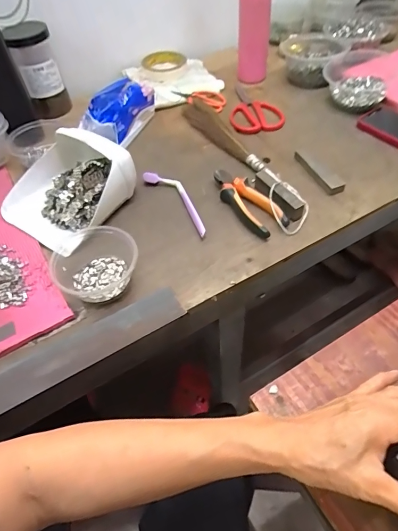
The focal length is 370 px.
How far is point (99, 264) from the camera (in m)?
0.47
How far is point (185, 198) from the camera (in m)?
0.57
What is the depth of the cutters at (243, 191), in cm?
56.8
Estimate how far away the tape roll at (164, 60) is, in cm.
82.1
